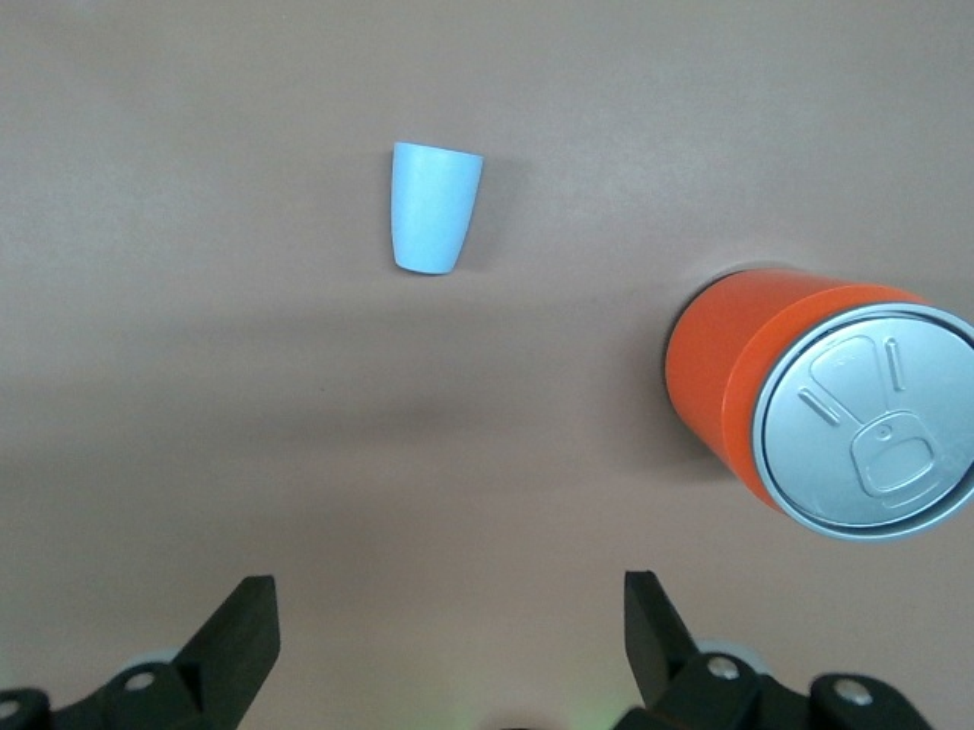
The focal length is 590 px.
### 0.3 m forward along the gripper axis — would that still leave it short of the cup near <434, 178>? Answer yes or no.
Yes

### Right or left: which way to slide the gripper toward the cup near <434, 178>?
left

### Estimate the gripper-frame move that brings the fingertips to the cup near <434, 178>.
Left: 0.034 m, then up: 0.180 m, then forward: 0.359 m

